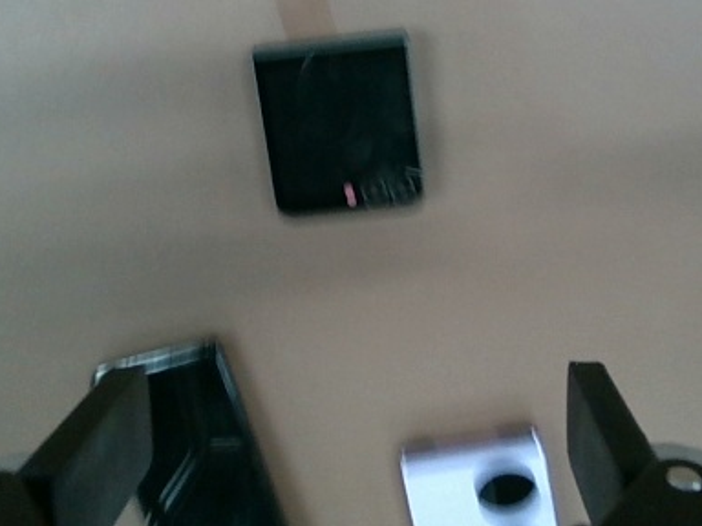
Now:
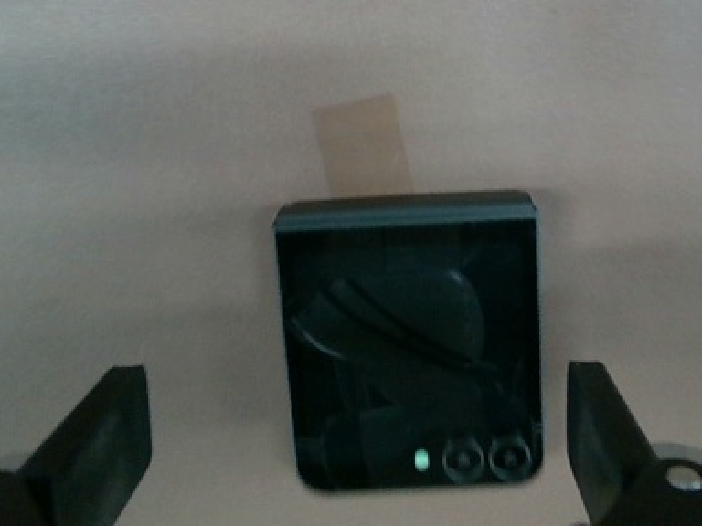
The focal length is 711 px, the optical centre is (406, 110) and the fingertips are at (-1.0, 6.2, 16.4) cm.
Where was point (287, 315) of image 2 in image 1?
[265, 107]
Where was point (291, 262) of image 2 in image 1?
[264, 76]
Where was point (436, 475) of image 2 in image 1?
[360, 200]
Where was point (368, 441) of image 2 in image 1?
[317, 179]
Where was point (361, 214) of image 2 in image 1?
[302, 44]
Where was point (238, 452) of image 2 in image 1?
[239, 217]
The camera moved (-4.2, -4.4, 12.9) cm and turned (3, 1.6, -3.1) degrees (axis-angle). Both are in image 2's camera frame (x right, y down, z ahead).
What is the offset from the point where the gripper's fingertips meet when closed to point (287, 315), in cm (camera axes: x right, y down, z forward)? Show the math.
Match in image 1: (265, 107)
Lens distortion: small
Corrected for the turn = (265, 107) rotated by (-3, -1.6, 3.1) degrees = (243, 136)
Shift in y = 136 - 315 = -179 px
Pixels from centre = 136 - 110 = 26 px
Depth = (focal length * move down - pixels from centre * move ahead) / shift = (711 * (-4.4) - 26 * 12.9) / (-179) = (-3128.4 - 335.4) / (-179) = -3463.8 / (-179) = 19.4 cm
Right of the camera = (x - centre x) * depth / focal length = (287 - 406) * 19.4 / 711 = -3.2 cm
Down from the camera = (y - centre y) * depth / focal length = (315 - 110) * 19.4 / 711 = 5.6 cm
Offset = (right, down, depth) - fingertips = (-3.2, 5.6, 19.4) - (-1.0, 6.2, 16.4) = (-2.2, -0.6, 3.0) cm
Between the fingers? no
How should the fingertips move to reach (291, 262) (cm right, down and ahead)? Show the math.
Match in image 1: (264, 76)
Lens distortion: small
Corrected for the turn = (264, 76) rotated by (-3, -1.6, 3.1) degrees = (245, 105)
Shift in y = 105 - 262 = -157 px
Pixels from centre = 105 - 110 = -5 px
Depth = (focal length * move down - pixels from centre * move ahead) / shift = (711 * (-4.4) - (-5) * 12.9) / (-157) = (-3128.4 - (-64.5)) / (-157) = -3063.9 / (-157) = 19.5 cm
Right of the camera = (x - centre x) * depth / focal length = (291 - 406) * 19.5 / 711 = -3.2 cm
Down from the camera = (y - centre y) * depth / focal length = (262 - 110) * 19.5 / 711 = 4.2 cm
Offset = (right, down, depth) - fingertips = (-3.2, 4.2, 19.5) - (-1.0, 6.2, 16.4) = (-2.2, -2.0, 3.1) cm
Between the fingers? no
